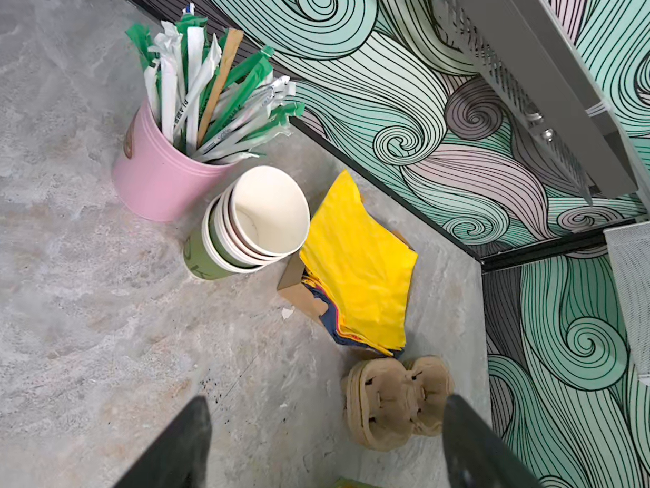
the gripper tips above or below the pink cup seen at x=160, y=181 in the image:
below
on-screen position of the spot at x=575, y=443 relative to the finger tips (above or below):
below
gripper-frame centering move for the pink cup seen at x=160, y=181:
left: 0.171 m / down: 0.056 m
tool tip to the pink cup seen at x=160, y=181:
0.326 m
